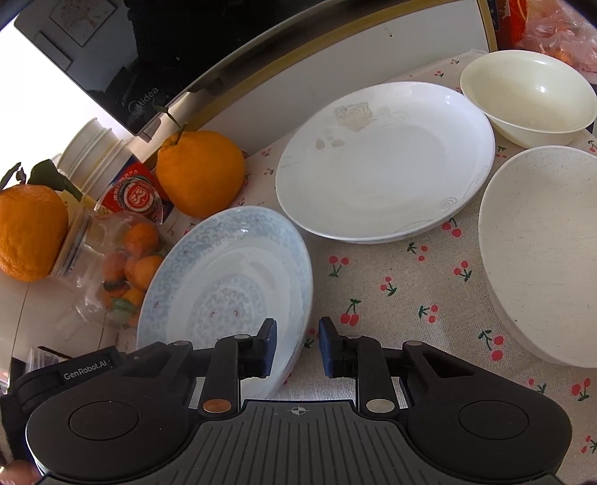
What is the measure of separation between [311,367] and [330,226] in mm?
94

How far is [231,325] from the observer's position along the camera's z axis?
19.6cm

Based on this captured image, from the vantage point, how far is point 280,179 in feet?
0.732

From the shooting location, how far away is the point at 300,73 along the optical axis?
0.879 feet

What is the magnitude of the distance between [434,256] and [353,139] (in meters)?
0.144

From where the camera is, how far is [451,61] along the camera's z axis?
0.226 meters

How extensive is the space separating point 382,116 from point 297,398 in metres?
0.246

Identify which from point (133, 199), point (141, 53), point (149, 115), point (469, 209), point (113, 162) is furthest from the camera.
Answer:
point (133, 199)

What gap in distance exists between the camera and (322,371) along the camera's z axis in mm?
161

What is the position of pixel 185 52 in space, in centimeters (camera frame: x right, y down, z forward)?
(-10.6, -19.2, 19.2)

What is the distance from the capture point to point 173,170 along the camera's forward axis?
241 mm

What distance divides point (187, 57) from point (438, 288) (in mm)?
282

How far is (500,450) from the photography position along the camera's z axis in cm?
3.4

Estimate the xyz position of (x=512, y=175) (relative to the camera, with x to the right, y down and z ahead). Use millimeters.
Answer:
(112, -43, 110)

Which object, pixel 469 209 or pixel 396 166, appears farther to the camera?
pixel 396 166

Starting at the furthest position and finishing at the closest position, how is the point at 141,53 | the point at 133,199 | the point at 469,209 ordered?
the point at 133,199, the point at 141,53, the point at 469,209

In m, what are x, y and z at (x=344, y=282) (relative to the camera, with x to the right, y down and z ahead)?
(0.030, 0.017, 0.182)

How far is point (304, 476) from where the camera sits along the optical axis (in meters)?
0.037

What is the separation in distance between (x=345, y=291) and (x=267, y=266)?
6.2 centimetres

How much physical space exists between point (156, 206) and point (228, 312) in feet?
0.624

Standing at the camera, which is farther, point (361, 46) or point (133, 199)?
point (133, 199)

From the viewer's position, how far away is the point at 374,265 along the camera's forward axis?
17.6cm

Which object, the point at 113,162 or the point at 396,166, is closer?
the point at 396,166
